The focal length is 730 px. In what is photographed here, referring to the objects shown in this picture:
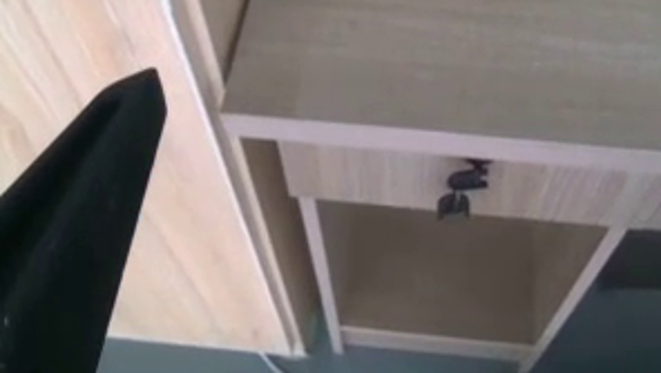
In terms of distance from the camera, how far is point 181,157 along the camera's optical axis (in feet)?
1.801

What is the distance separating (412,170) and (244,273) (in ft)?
0.974

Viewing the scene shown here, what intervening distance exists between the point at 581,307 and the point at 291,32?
2.561 feet

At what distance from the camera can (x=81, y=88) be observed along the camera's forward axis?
1.588 feet

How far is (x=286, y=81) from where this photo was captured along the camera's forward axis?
0.477 m

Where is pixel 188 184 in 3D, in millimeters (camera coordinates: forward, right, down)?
(588, -111, -2)

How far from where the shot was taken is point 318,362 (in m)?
1.085

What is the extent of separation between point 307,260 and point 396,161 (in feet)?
1.437

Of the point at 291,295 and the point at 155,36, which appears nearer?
the point at 155,36

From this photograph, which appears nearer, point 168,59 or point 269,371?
point 168,59

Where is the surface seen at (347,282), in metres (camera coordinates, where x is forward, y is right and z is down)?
(1.009, 0.023, 0.128)

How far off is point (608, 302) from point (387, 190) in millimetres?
684

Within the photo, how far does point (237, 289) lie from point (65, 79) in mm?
379

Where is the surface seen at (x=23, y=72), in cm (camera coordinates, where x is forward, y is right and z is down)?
(47.9, -19.7, -7.4)

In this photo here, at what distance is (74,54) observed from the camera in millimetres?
451

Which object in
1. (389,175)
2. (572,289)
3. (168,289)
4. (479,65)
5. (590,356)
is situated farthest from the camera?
(590,356)

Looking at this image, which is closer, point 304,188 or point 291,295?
point 304,188

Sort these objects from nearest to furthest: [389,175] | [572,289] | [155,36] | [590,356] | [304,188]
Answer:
[155,36] < [389,175] < [304,188] < [572,289] < [590,356]

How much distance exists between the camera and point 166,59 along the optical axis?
0.440 meters

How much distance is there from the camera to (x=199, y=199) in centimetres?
61.1

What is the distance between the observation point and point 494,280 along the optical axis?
100.4 centimetres

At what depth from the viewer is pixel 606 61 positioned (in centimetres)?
47.4

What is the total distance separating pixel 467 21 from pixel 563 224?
38.1 centimetres
